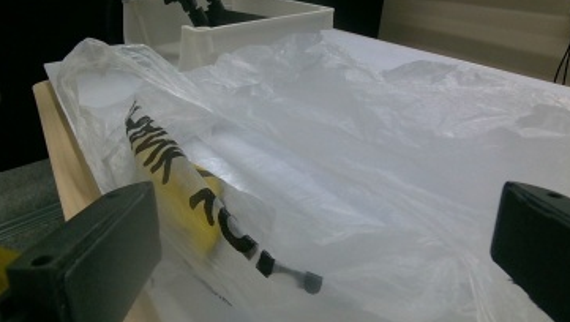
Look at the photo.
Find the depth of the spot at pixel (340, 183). About 26.3 cm.
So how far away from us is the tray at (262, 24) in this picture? About 39.2 cm.
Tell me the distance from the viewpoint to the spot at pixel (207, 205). About 15.1 cm.
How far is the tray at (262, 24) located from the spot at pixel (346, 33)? About 31.6 cm.
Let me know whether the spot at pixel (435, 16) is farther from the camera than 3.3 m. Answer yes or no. No.
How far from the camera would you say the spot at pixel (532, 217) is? About 7.4 cm.
